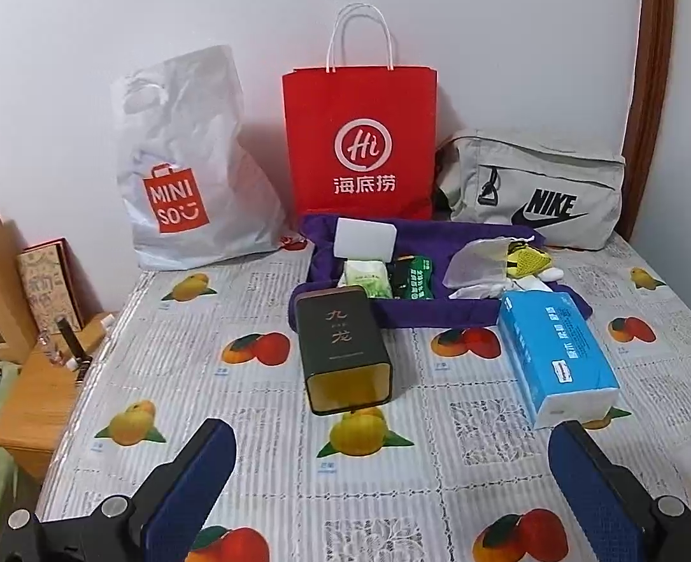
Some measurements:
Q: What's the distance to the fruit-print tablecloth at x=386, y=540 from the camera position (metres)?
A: 0.260 m
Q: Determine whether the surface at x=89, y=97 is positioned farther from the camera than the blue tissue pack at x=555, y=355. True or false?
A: true
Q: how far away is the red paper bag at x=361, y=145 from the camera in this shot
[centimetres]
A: 57.4 cm
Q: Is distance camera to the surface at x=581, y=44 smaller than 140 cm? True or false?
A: true
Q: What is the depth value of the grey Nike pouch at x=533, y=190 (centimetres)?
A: 57.7 cm
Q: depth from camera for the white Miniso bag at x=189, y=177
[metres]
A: 0.489 m
